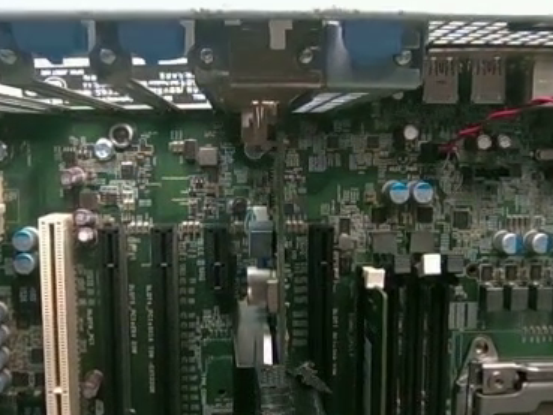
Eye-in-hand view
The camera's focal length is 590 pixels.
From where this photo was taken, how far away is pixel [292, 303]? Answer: 0.237 m
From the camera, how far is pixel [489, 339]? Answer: 0.245 m
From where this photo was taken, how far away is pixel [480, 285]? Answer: 0.243 m
